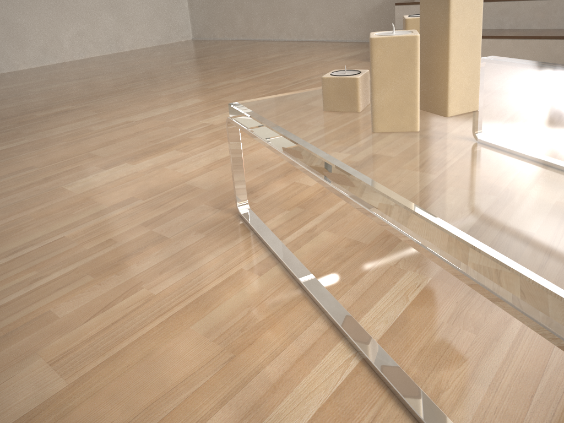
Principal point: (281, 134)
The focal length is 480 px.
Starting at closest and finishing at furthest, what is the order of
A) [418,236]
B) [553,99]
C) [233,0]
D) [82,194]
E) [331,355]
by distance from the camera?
1. [418,236]
2. [331,355]
3. [553,99]
4. [82,194]
5. [233,0]

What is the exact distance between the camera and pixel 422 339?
2.11ft

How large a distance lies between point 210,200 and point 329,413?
64cm

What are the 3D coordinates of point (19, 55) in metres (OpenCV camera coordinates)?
(-1.97, -0.59, 3.62)

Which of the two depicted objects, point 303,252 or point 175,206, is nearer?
point 303,252

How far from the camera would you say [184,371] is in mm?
623

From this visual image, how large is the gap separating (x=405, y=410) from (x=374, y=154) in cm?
29

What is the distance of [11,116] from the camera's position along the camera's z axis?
2137mm

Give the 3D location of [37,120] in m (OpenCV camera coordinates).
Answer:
(-1.03, -0.06, 2.03)

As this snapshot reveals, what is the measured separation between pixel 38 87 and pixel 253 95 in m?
1.45

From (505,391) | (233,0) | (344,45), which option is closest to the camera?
(505,391)

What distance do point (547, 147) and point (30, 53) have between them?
12.7 ft

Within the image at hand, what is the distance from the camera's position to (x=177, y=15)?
15.2ft

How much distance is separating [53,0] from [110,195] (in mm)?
3132

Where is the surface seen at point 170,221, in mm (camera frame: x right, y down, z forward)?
(-239, 186, 1034)

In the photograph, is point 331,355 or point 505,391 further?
point 331,355

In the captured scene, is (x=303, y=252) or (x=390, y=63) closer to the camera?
(x=390, y=63)

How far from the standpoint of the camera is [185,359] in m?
0.64

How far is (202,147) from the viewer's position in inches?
58.8

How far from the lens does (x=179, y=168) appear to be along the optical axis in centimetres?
134

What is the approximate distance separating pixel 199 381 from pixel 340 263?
1.04 ft

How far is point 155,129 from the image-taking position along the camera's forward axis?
1745 mm

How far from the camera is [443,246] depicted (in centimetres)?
43
